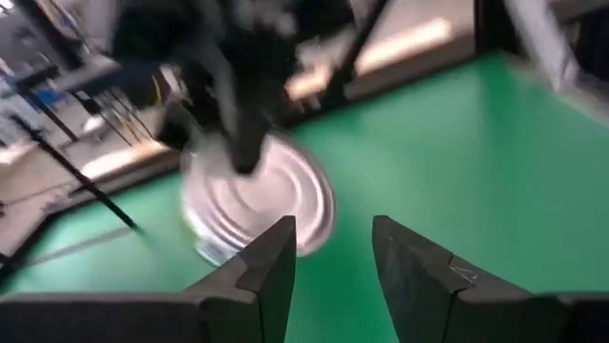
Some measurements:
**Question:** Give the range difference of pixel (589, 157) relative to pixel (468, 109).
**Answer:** Just about -0.095 m.

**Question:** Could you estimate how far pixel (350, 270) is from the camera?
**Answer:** The camera is 0.233 m from pixel (350, 270).

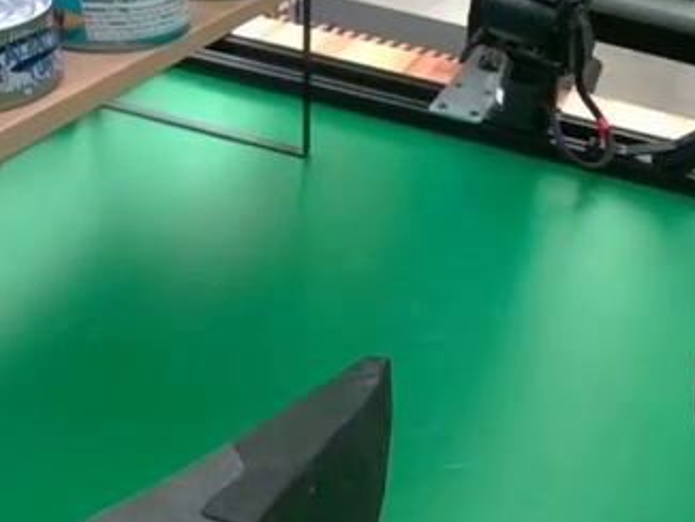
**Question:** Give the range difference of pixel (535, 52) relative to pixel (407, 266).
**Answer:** Just about 0.086 m.

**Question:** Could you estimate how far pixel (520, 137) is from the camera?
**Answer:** The camera is 0.610 m from pixel (520, 137).

